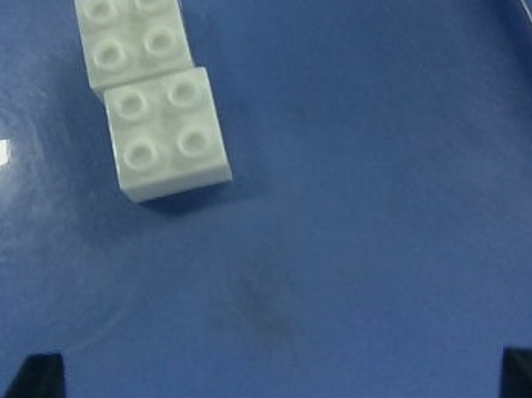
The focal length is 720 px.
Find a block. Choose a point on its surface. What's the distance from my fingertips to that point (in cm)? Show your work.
Where the fingertips would meet: at (278, 368), depth ≈ 16.0 cm
Block: at (166, 137), depth ≈ 20.9 cm
Forward = object depth - fingertip depth = 20.9 - 16.0 = 4.9 cm
Right of the fingertips ≈ -2.9 cm
Down from the fingertips ≈ -5.0 cm
Distance = sqrt(forward^2 + right^2 + down^2) = sqrt(4.9^2 + (-2.9)^2 + (-5.0)^2) = 7.6 cm
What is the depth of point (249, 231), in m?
0.217
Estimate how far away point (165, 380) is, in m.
0.205
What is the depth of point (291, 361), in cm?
20.3
